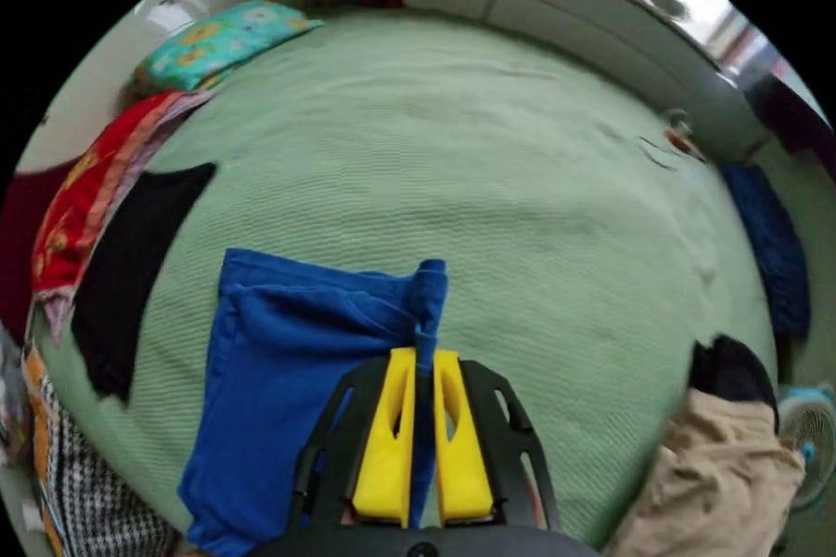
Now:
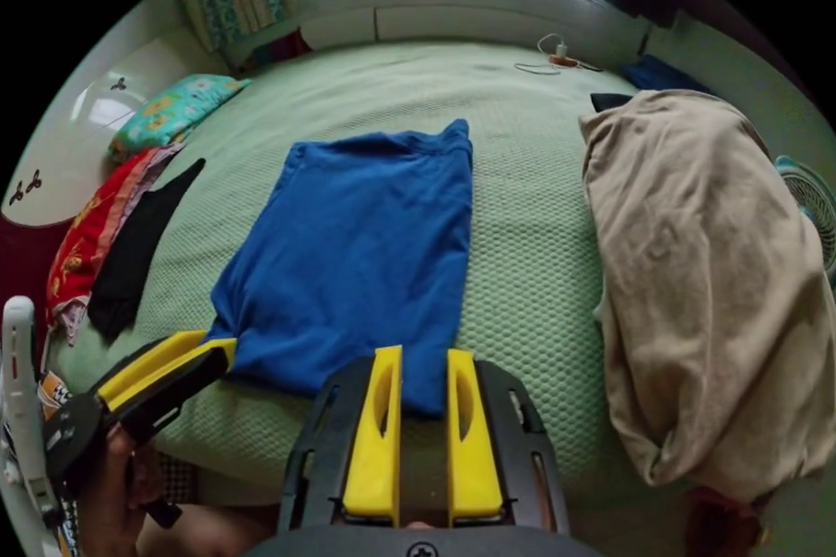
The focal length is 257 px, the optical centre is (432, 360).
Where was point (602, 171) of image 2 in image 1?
[655, 514]
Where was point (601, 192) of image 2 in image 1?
[636, 540]
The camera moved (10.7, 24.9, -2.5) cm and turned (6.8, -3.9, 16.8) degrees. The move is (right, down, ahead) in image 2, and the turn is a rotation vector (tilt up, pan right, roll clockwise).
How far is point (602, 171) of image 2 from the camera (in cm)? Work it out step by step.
Same point in image 1: (655, 514)
Lens distortion: too large to triangulate
Estimated depth ≈ 15.3 cm
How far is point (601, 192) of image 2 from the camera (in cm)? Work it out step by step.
Same point in image 1: (636, 540)
Lens distortion: too large to triangulate
Estimated depth ≈ 15.0 cm
